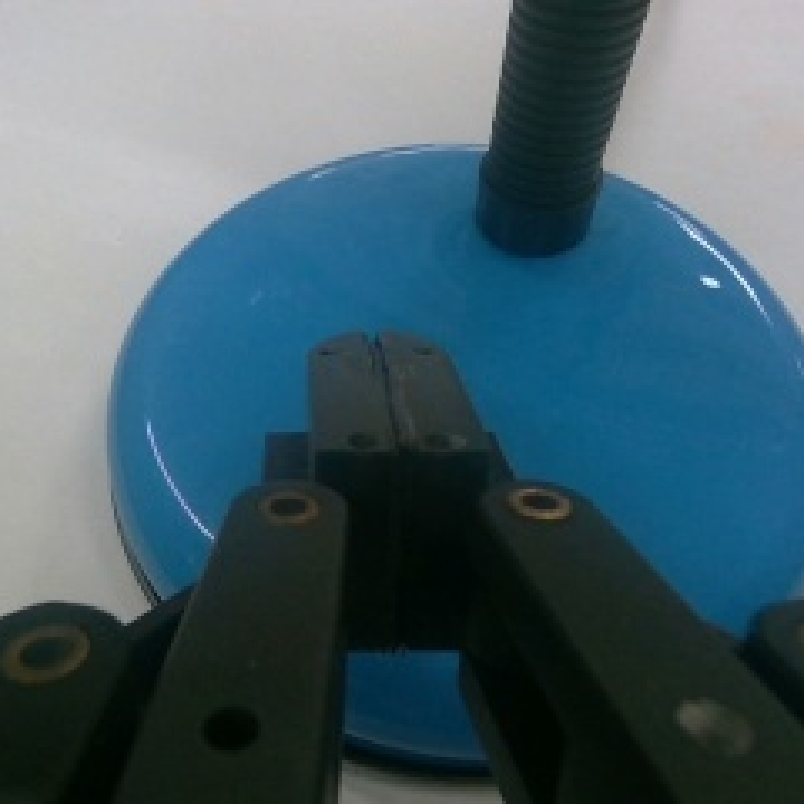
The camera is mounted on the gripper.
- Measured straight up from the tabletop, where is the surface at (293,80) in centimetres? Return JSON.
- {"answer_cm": 0.0}
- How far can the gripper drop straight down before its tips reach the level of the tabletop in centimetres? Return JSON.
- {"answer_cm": 3.5}
